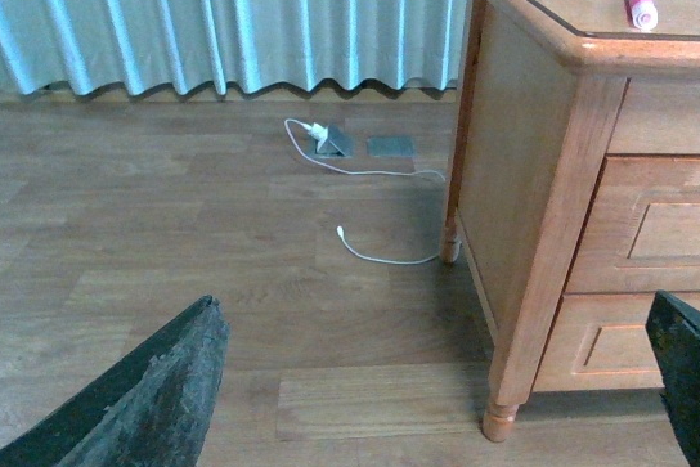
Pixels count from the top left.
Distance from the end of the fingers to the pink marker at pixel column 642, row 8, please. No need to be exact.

Roughly 14 in.

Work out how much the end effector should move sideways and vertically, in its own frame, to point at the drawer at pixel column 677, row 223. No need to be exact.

Right 10 in and down 6 in.

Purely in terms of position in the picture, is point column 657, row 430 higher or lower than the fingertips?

Lower.

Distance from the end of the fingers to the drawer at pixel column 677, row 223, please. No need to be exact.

Roughly 17 in.

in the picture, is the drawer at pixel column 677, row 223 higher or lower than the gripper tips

Higher.

